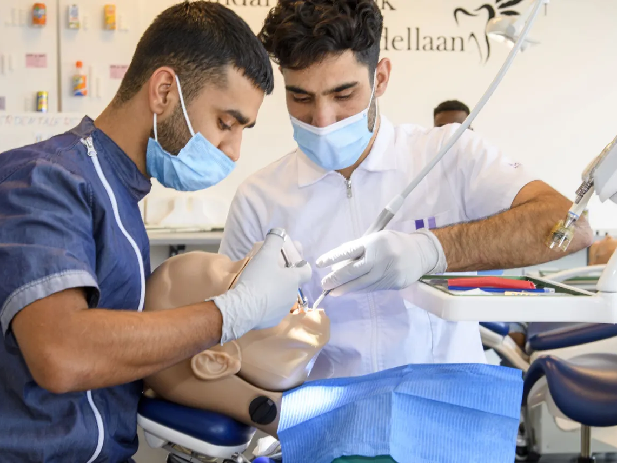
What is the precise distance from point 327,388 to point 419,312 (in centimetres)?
47

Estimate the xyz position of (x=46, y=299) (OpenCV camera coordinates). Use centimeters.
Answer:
(-38, 10, 105)

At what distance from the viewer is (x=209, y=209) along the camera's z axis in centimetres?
464

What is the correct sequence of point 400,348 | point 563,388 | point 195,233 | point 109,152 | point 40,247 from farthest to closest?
point 195,233, point 563,388, point 400,348, point 109,152, point 40,247

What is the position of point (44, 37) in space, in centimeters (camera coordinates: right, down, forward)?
(-161, -119, 445)

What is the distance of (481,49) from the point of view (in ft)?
16.1

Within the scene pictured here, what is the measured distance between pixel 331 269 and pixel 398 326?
204 millimetres

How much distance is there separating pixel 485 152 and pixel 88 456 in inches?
41.8

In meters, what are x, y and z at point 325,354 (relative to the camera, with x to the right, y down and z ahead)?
(0.04, 0.29, 1.70)

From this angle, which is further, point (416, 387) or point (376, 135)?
point (376, 135)

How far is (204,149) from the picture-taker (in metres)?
1.40

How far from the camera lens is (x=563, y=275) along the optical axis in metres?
3.00

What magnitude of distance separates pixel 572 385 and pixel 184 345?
142 cm

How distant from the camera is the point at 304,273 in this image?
1.36m

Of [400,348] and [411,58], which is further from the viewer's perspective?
[411,58]

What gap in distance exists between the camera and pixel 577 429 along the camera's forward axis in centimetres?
295

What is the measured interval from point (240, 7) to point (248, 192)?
320cm

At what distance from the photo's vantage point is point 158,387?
137 centimetres

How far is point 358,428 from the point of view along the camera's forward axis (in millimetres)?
1137

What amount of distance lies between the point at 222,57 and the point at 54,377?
2.15 feet

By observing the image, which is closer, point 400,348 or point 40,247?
point 40,247

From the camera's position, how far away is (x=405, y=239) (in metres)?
1.41

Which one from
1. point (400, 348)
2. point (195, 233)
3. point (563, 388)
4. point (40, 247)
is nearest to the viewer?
point (40, 247)
